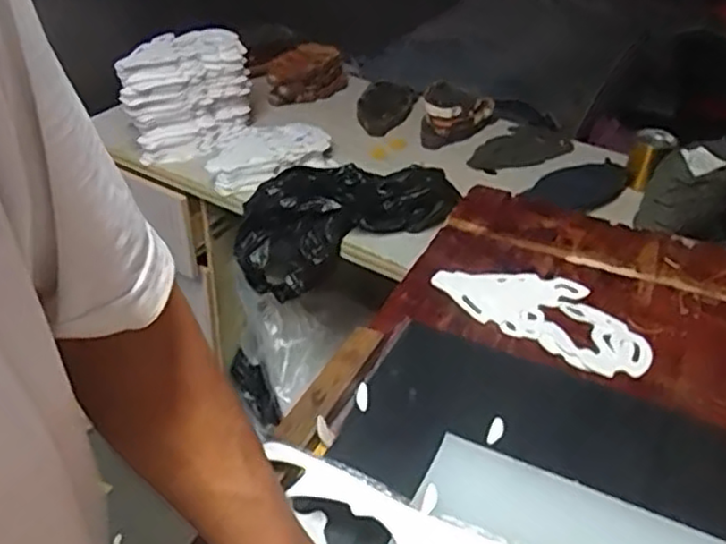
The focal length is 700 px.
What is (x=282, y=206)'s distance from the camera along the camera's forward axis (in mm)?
1123

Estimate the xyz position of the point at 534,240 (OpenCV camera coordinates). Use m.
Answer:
(0.218, -0.040, 0.892)

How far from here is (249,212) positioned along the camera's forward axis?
1181 millimetres

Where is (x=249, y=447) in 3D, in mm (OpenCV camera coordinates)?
(-71, 111, 441)

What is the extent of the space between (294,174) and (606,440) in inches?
28.11

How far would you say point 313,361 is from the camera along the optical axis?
141.0 cm

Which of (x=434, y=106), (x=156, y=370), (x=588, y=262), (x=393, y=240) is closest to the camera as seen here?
(x=156, y=370)

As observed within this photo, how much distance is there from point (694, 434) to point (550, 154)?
84.9 centimetres

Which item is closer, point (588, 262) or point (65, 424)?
point (65, 424)

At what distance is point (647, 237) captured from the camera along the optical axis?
88.5 cm

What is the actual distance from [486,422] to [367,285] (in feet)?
2.641

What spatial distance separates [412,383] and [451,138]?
2.871 ft

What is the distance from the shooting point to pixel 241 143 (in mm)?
1257

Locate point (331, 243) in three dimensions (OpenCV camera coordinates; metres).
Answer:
(-0.051, -0.045, 1.120)

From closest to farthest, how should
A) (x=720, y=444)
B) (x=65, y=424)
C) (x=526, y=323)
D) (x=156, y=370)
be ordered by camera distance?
(x=65, y=424)
(x=156, y=370)
(x=720, y=444)
(x=526, y=323)

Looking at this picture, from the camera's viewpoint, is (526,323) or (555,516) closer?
(555,516)

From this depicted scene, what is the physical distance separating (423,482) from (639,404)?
0.244 meters

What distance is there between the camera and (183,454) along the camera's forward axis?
41.9 centimetres

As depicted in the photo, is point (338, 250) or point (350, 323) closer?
point (338, 250)

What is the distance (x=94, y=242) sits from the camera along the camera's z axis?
34.0 cm

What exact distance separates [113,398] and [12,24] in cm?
21.8

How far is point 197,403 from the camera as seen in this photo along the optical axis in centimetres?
40.9

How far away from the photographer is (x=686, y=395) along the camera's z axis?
0.690m
